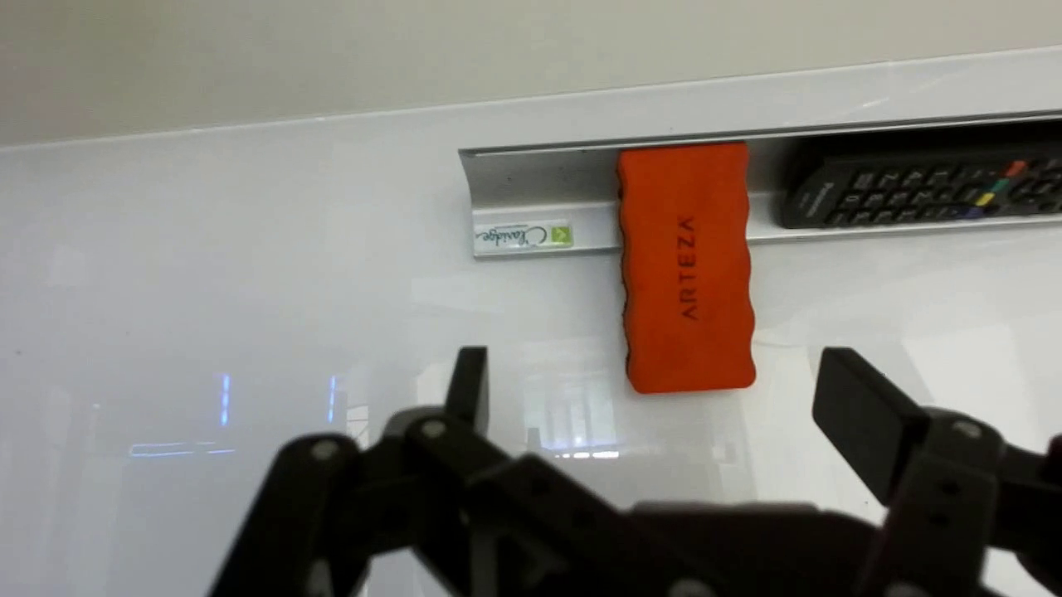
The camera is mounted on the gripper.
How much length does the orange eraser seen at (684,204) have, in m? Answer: 0.107 m.
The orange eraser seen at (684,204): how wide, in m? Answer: It's about 0.055 m across.
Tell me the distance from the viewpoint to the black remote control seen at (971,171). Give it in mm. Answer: That's 264 mm.
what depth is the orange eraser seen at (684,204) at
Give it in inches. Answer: It's about 10.5 in away.
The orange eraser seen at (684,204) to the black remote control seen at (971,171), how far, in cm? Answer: Around 12.4 cm, point to point.
